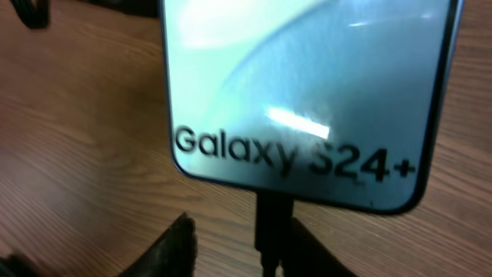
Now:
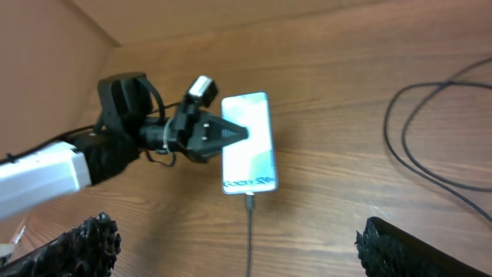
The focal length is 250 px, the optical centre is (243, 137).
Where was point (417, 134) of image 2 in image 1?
out of view
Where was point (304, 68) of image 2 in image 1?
out of view
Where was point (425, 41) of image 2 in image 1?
out of view
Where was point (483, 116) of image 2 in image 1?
out of view
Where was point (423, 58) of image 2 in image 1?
out of view
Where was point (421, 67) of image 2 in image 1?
out of view
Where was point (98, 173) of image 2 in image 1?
moved
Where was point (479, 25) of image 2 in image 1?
out of view
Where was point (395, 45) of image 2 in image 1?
out of view
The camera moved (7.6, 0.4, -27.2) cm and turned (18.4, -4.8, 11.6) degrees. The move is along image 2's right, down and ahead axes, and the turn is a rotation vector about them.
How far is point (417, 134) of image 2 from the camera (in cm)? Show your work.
In image 1: out of view, so can't triangulate
Depth by eye ≈ 42.9 cm
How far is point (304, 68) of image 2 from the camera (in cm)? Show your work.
In image 1: out of view, so can't triangulate
Depth by eye ≈ 58.0 cm
